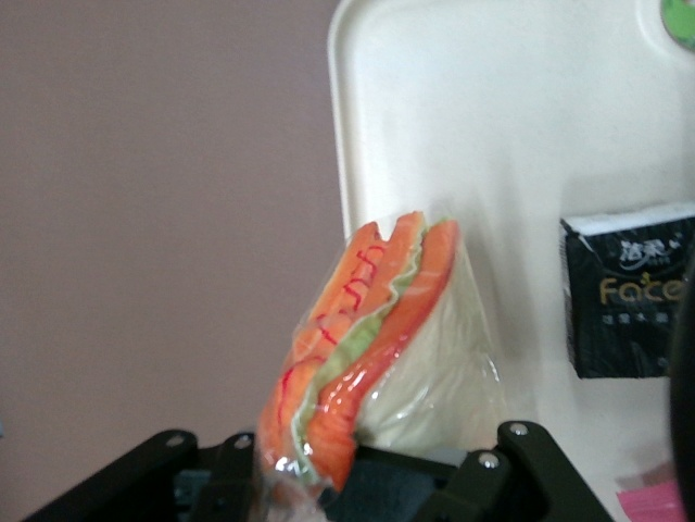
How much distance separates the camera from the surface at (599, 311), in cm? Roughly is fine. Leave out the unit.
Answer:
18
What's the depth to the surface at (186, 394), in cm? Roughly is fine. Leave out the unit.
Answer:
29
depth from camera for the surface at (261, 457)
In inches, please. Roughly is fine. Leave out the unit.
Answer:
4
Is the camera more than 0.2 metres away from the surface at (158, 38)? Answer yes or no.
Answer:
yes
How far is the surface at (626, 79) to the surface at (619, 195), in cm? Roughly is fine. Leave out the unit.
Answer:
5
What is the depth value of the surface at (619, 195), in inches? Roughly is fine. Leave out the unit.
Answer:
8
